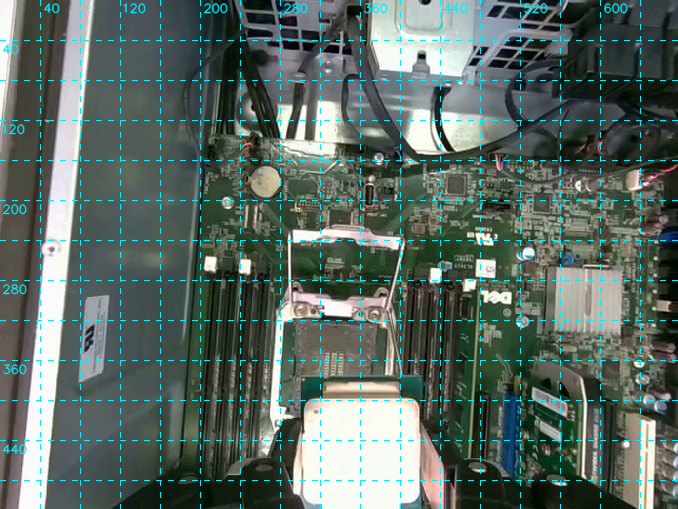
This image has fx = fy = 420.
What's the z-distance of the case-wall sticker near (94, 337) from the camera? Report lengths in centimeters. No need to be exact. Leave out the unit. 15
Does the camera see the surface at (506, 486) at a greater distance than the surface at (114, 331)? no
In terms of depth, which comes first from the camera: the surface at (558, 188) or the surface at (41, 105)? surface at (41, 105)
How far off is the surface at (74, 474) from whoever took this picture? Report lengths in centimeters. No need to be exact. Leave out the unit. 15
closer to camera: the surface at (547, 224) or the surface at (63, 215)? surface at (63, 215)
